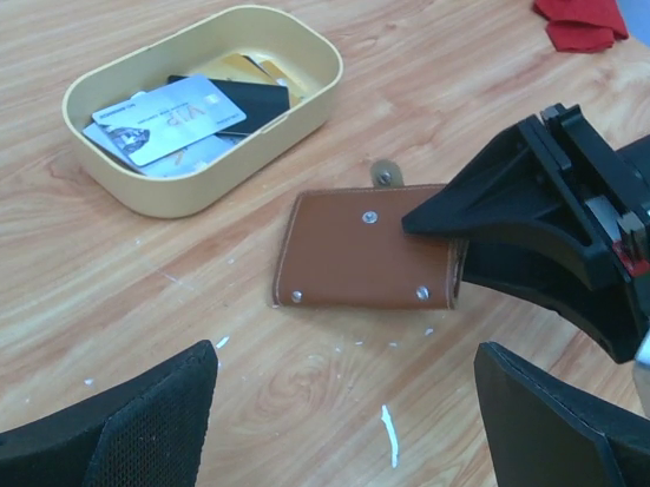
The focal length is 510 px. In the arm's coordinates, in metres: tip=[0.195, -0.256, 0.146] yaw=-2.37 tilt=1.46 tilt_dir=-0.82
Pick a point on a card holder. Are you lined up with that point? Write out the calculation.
Card holder: at (354, 264)
Going straight down, the gripper lands at: (293, 468)
Error right in the picture ≈ 0.023 m
Error up in the picture ≈ 0.105 m
Picture right, in the arm's axes = (cos(yaw), sin(yaw)) = (cos(-2.37), sin(-2.37)) = (-0.717, -0.697)
Picture up, in the arm's axes = (-sin(yaw), cos(yaw)) = (0.697, -0.717)
Move = error right * picture right + error up * picture up = 0.023 * (-0.717, -0.697) + 0.105 * (0.697, -0.717) = (0.057, -0.091) m
Target = tip + move = (0.195, -0.256) + (0.057, -0.091) = (0.252, -0.347) m
Distance to move = sqrt(0.057^2 + (-0.091)^2) = 0.107 m
Lined up (within 0.02 m)? 0.107 >= 0.02, so no
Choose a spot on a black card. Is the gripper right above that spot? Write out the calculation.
Black card: at (260, 99)
Going straight down, the gripper lands at: (293, 468)
Error right in the picture ≈ -0.047 m
Error up in the picture ≈ 0.249 m
Picture right, in the arm's axes = (cos(yaw), sin(yaw)) = (cos(-2.37), sin(-2.37)) = (-0.717, -0.697)
Picture up, in the arm's axes = (-sin(yaw), cos(yaw)) = (0.697, -0.717)
Move = error right * picture right + error up * picture up = -0.047 * (-0.717, -0.697) + 0.249 * (0.697, -0.717) = (0.207, -0.146) m
Target = tip + move = (0.195, -0.256) + (0.207, -0.146) = (0.402, -0.402) m
Distance to move = sqrt(0.207^2 + (-0.146)^2) = 0.253 m
Lined up (within 0.02 m)? 0.253 >= 0.02, so no
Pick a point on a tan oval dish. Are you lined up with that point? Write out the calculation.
Tan oval dish: at (253, 30)
Going straight down, the gripper lands at: (293, 468)
Error right in the picture ≈ -0.060 m
Error up in the picture ≈ 0.311 m
Picture right, in the arm's axes = (cos(yaw), sin(yaw)) = (cos(-2.37), sin(-2.37)) = (-0.717, -0.697)
Picture up, in the arm's axes = (-sin(yaw), cos(yaw)) = (0.697, -0.717)
Move = error right * picture right + error up * picture up = -0.060 * (-0.717, -0.697) + 0.311 * (0.697, -0.717) = (0.260, -0.181) m
Target = tip + move = (0.195, -0.256) + (0.260, -0.181) = (0.455, -0.437) m
Distance to move = sqrt(0.260^2 + (-0.181)^2) = 0.317 m
Lined up (within 0.02 m)? 0.317 >= 0.02, so no
